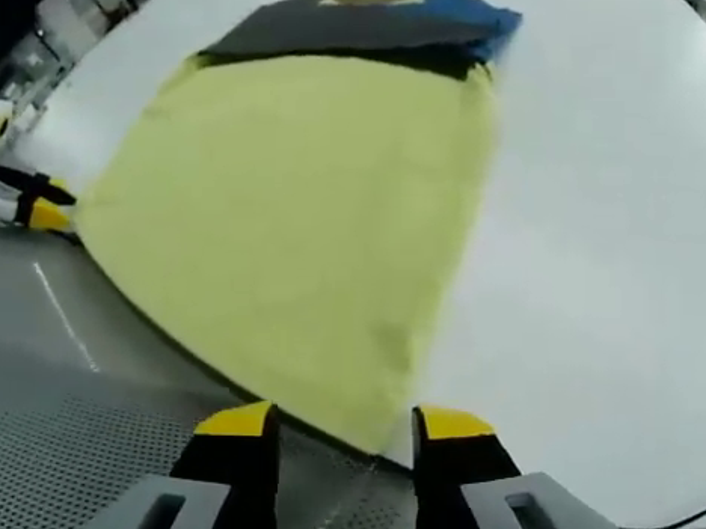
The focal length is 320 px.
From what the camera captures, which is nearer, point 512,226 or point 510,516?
point 510,516

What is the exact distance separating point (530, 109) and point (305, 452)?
0.24 metres

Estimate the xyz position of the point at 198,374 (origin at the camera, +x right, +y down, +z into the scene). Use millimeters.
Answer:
(-94, 67, 171)

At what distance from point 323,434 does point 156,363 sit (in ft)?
0.42

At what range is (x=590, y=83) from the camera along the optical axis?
169 millimetres

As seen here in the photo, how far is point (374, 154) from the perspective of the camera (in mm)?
180

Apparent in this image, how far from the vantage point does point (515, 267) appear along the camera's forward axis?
0.14 meters

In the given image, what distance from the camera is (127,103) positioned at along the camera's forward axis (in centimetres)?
33.4

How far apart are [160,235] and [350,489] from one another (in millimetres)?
201

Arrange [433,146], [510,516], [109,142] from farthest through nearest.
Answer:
1. [109,142]
2. [433,146]
3. [510,516]

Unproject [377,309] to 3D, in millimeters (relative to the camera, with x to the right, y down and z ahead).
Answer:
(11, 21, 145)

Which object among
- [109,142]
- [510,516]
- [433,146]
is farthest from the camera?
[109,142]

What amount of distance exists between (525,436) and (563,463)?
0.085 ft

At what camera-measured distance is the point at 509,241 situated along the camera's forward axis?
143 millimetres

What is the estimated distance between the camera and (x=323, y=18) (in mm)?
272

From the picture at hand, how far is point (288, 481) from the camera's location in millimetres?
128

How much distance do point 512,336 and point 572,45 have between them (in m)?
0.28

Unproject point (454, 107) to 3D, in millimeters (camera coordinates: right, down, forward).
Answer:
(66, -101, 182)

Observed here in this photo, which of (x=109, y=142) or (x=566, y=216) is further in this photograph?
(x=109, y=142)

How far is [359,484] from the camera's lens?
119 millimetres

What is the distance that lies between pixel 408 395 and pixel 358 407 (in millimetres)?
22

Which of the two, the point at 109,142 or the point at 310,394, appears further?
the point at 109,142

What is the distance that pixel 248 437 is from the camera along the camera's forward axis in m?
0.08
